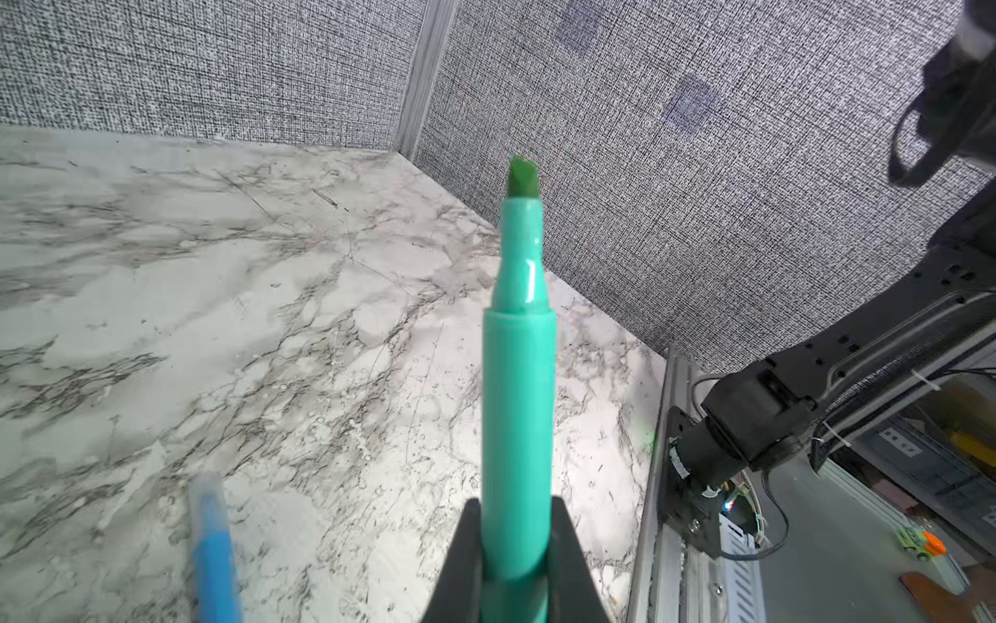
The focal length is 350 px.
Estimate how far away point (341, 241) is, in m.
0.45
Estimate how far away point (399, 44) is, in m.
0.68
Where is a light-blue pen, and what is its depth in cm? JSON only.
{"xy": [212, 595], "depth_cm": 17.2}
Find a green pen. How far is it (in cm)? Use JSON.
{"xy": [503, 496], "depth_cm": 7.3}
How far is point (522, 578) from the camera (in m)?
0.07
